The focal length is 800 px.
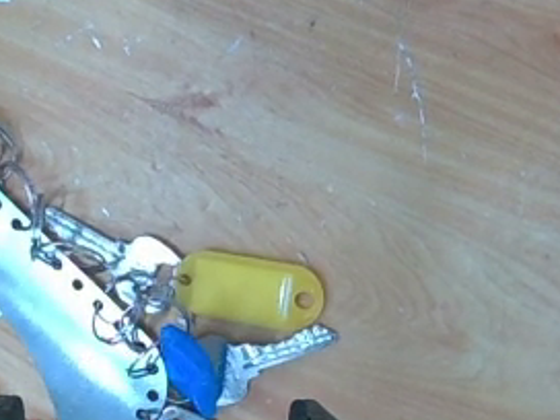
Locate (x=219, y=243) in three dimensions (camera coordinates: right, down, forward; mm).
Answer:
(-20, 11, 262)

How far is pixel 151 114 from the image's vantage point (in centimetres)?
26.2

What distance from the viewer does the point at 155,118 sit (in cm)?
26.2

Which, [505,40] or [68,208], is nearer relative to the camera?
[505,40]

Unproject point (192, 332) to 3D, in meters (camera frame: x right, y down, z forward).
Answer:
(-0.030, 0.041, 0.266)

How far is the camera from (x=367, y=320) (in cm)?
25.6

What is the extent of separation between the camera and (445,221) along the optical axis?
249 mm

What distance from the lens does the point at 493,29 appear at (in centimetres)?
24.2

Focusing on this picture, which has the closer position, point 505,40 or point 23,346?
point 505,40

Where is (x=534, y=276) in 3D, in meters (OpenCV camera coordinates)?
(0.075, 0.021, 0.246)

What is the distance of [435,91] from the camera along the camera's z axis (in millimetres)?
247

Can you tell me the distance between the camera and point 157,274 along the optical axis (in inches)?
10.46

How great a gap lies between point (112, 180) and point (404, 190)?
95 millimetres

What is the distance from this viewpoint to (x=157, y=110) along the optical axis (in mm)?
262

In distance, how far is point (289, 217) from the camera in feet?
0.844

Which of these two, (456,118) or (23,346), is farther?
(23,346)

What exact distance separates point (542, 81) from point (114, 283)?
145 millimetres

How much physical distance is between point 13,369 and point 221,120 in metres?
0.118

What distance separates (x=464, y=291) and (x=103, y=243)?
0.385 feet

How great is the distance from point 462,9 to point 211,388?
137mm

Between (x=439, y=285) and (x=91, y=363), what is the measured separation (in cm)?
12.0
